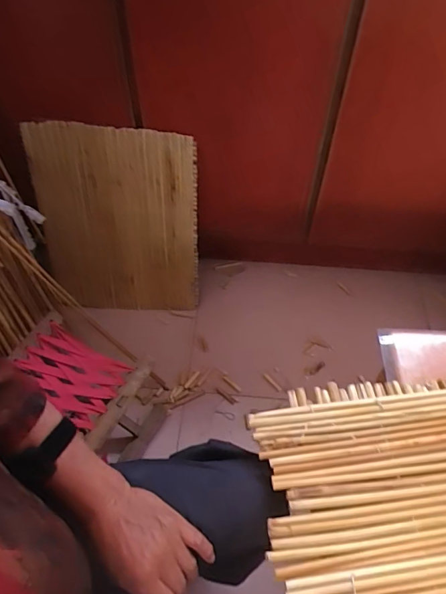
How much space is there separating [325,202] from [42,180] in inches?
26.30

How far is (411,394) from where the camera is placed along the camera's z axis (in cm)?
50.4

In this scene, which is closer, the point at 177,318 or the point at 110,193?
the point at 110,193

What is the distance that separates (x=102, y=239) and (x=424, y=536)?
866 mm

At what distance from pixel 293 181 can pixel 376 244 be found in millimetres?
265

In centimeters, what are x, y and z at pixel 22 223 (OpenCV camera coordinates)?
(-39.8, -14.6, 85.7)

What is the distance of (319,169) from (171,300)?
0.488 meters

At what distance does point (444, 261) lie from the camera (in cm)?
109.8

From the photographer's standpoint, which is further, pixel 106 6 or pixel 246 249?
pixel 246 249

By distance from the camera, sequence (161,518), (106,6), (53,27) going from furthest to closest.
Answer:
(53,27)
(106,6)
(161,518)

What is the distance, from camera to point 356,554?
404mm

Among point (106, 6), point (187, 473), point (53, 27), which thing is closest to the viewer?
point (187, 473)

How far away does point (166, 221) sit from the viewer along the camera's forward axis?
3.307ft

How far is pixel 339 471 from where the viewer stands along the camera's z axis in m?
0.452

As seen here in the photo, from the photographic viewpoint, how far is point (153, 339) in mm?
1130

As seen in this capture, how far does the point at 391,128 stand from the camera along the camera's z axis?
905mm

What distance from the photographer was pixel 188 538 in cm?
43.4

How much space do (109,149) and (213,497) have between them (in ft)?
2.453

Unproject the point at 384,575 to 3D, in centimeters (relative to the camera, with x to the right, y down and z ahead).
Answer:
(14.8, 25.5, 39.5)

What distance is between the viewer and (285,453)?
0.461 m

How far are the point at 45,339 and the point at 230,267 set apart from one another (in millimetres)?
602

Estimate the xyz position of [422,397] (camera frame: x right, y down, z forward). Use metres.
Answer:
(0.232, 0.116, 0.500)

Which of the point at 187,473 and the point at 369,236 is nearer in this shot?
the point at 187,473
